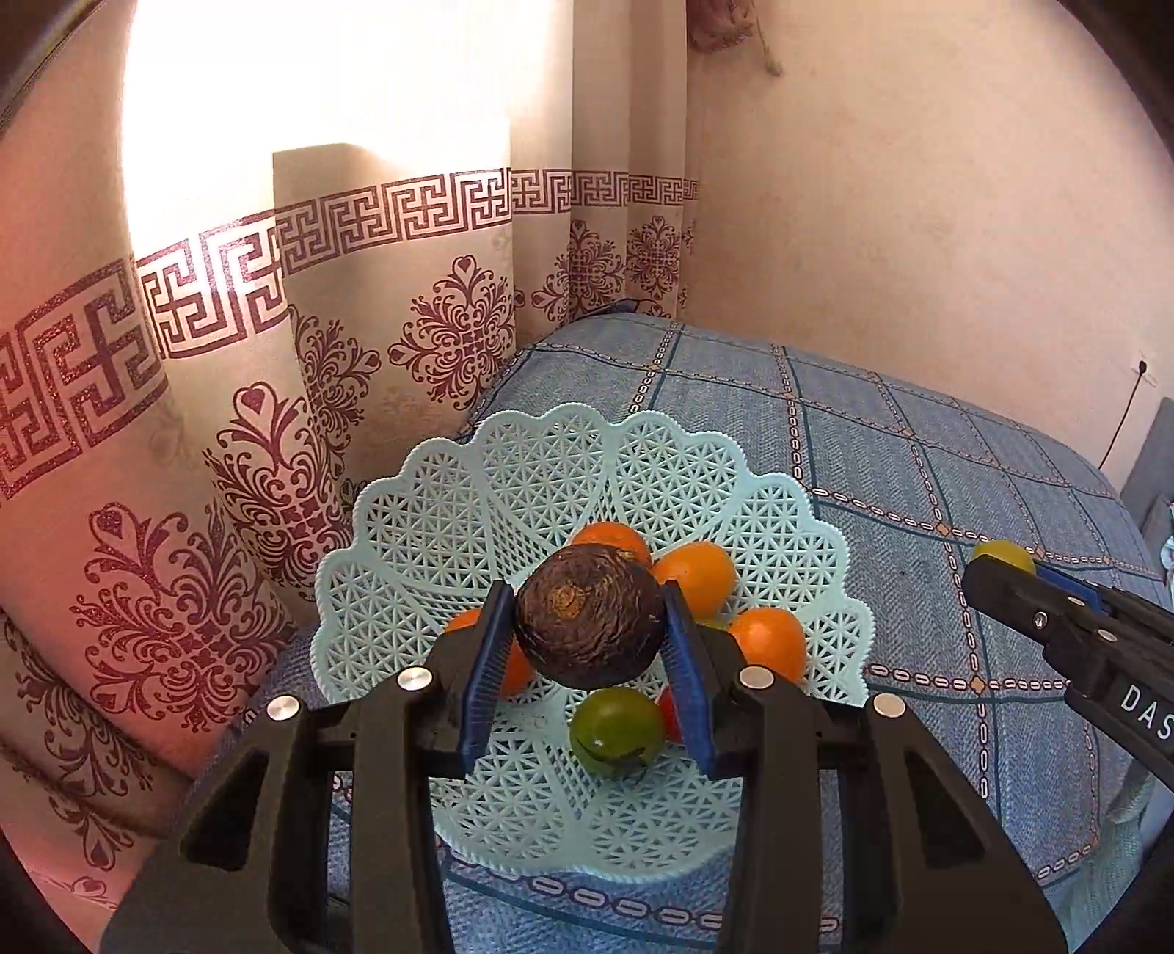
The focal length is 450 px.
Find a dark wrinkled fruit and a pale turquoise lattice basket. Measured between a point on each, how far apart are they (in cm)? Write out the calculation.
Dark wrinkled fruit: at (588, 614), depth ~ 10.4 cm
Pale turquoise lattice basket: at (470, 514), depth ~ 22.0 cm
Offset in the image plane ~ 5.9 cm
Depth offset = 22.0 - 10.4 = 11.6 cm
Total distance = sqrt(offset in the image plane**2 + depth offset**2) = sqrt(5.9**2 + 11.6**2) = 13.0 cm
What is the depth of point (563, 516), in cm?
24.0
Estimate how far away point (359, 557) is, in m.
0.168
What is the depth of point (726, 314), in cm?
104.4
